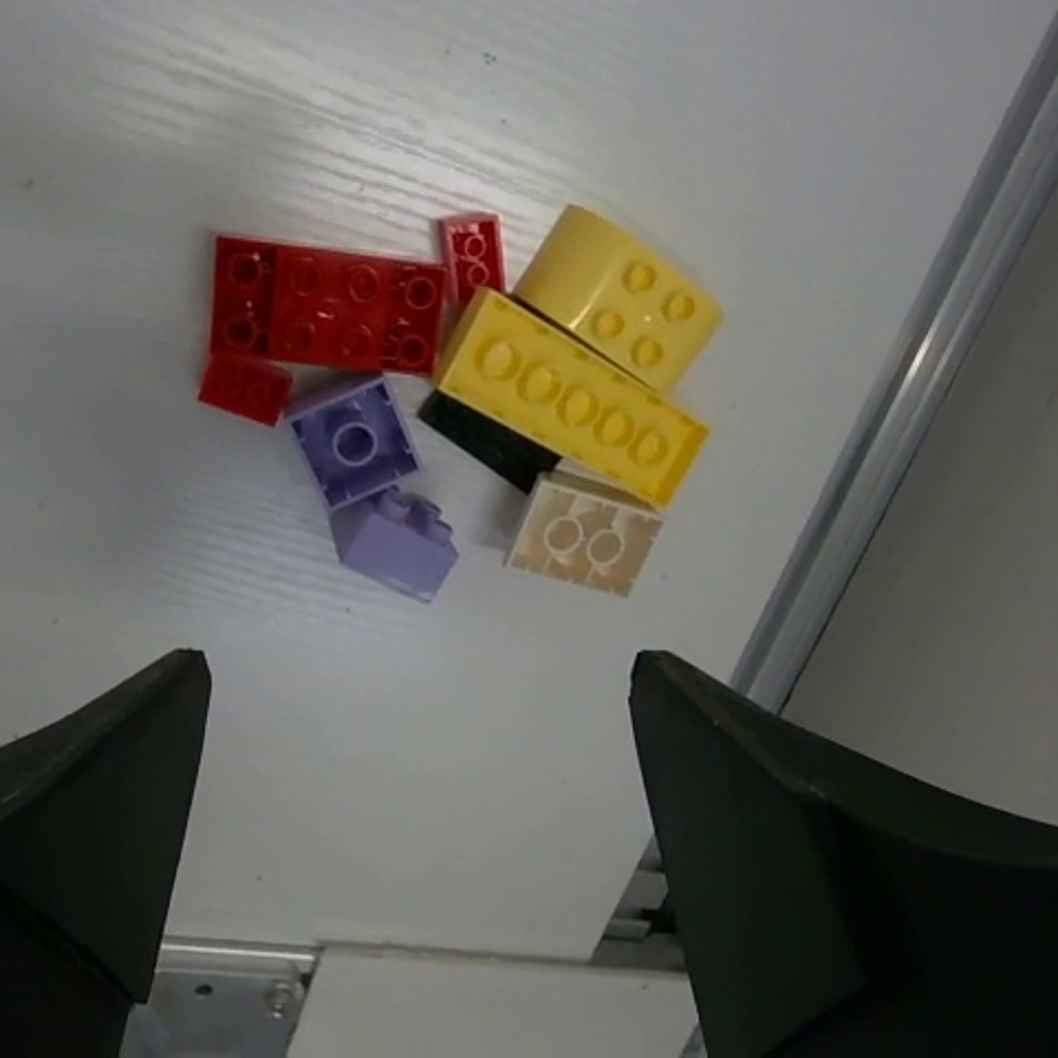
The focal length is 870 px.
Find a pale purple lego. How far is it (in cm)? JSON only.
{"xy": [389, 538], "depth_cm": 25.6}
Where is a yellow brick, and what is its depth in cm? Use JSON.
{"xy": [512, 364], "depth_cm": 25.4}
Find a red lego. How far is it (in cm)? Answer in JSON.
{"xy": [472, 252], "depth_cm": 25.0}
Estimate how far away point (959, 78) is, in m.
0.27
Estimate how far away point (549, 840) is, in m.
0.36
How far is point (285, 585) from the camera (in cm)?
28.8
